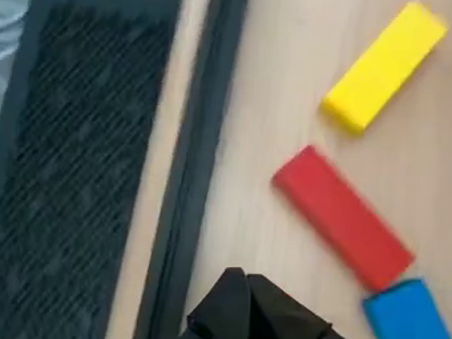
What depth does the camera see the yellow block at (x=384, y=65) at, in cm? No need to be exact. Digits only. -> 22
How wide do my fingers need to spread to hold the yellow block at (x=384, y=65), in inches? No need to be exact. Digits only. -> 1
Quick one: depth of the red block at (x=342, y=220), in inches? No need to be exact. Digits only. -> 8
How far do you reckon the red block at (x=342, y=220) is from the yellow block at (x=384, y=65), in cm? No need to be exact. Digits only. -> 8
